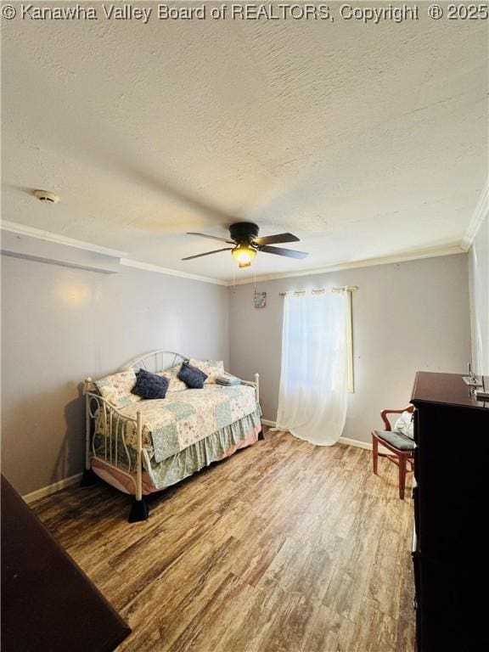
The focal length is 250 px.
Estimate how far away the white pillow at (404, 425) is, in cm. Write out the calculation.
Opposite edges: (406, 411), (406, 436)
Actual size ≈ 26.6 cm
Size in pixels = 436 − 411 = 25 px
Distance = focal length × actual size ÷ size in pixels = 250 × 26.6 ÷ 25 = 266.0 cm
